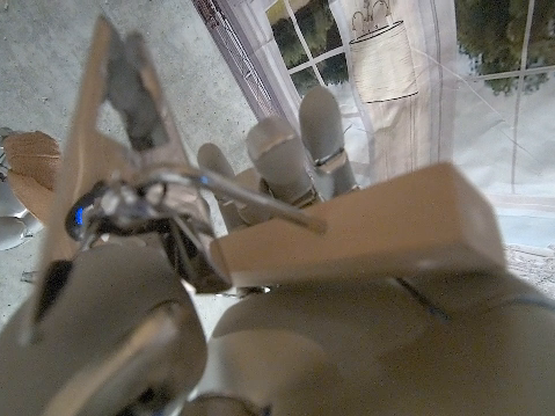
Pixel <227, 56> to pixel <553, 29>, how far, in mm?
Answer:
Between pixel <227, 56> and pixel <553, 29>, the distance is 627 millimeters.
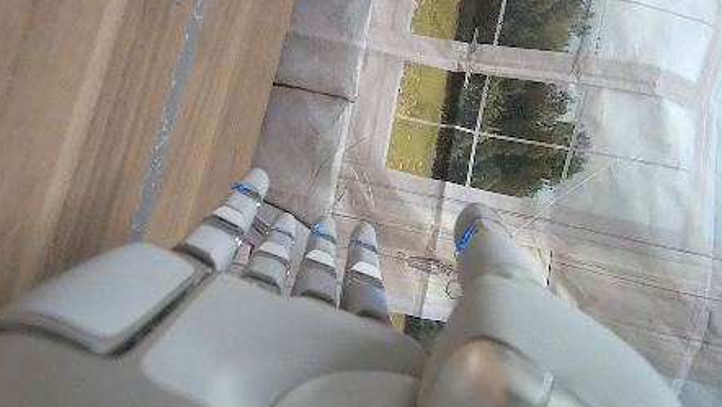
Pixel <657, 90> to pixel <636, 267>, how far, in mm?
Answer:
Between pixel <657, 90> and pixel <636, 267>, the distance is 225 millimeters.
